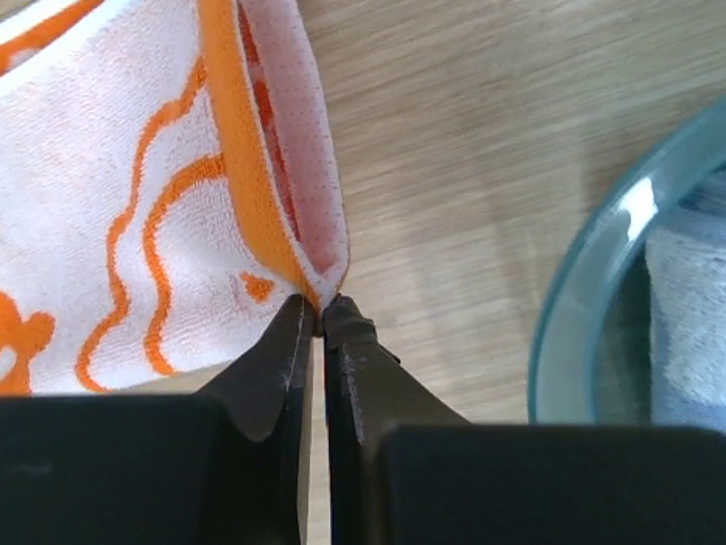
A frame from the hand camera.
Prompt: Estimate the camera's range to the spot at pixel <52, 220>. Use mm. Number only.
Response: 228

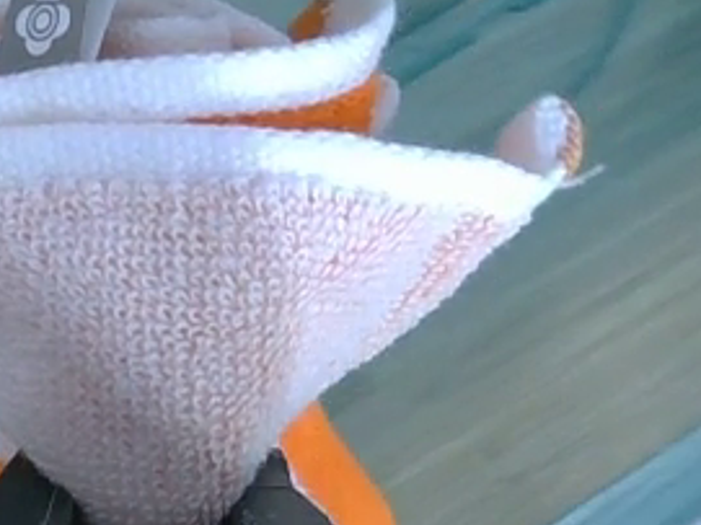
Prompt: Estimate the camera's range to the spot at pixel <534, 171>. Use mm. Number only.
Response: 118

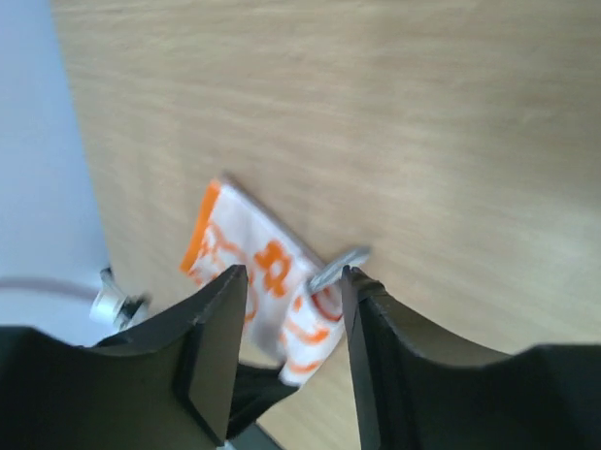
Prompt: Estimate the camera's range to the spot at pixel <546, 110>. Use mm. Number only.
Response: 172

